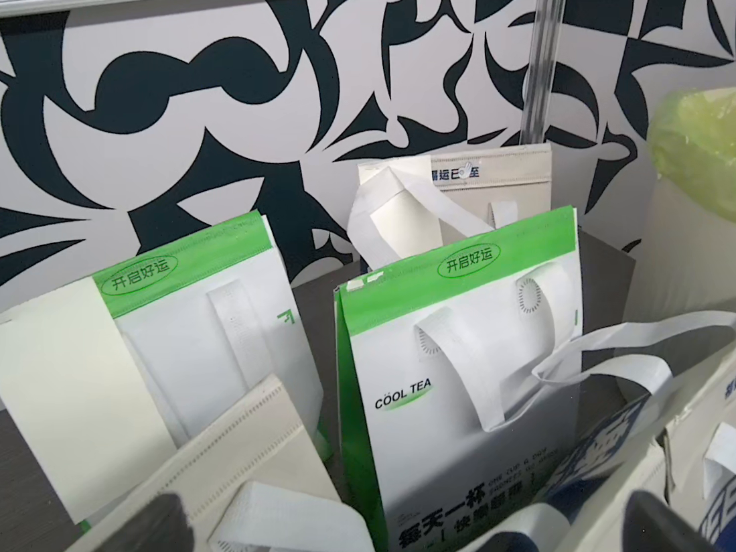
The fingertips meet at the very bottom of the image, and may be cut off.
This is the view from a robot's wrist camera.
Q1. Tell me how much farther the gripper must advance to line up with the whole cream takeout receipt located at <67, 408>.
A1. ~15.5cm.

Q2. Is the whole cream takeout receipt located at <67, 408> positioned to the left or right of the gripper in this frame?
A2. Left.

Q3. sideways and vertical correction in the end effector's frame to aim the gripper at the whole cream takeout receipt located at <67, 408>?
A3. Left: 21.0cm, down: 11.8cm.

